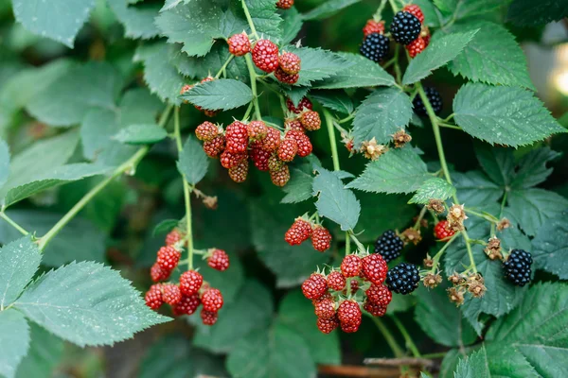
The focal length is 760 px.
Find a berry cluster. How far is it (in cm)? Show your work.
Pixel: (186, 283)
Opposite edges: (160, 249), (215, 321)
Span in the image = sqrt((215 - 160)^2 + (321 - 249)^2) = 91 px
True span ≈ 5.8 cm
Depth = focal length * true span / span in the image = 760 * 5.8 / 91 = 48.4 cm
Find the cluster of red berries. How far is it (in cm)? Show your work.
Pixel: (260, 144)
Opposite edges: (205, 151), (319, 128)
Span in the image = sqrt((319 - 205)^2 + (151 - 128)^2) = 116 px
True span ≈ 6.9 cm
Depth = focal length * true span / span in the image = 760 * 6.9 / 116 = 45.2 cm
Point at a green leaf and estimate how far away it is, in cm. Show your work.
Pixel: (86, 305)
Opposite edges: (22, 296), (168, 318)
Span in the image = sqrt((168 - 22)^2 + (318 - 296)^2) = 148 px
True span ≈ 8.6 cm
Depth = focal length * true span / span in the image = 760 * 8.6 / 148 = 44.2 cm
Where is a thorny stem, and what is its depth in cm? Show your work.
Pixel: (185, 189)
Opposite edges: (175, 108), (192, 268)
Span in the image = sqrt((192 - 175)^2 + (268 - 108)^2) = 161 px
True span ≈ 10.7 cm
Depth = focal length * true span / span in the image = 760 * 10.7 / 161 = 50.5 cm
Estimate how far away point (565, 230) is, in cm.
48.9
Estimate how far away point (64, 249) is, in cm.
62.2
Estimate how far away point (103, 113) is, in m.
0.637
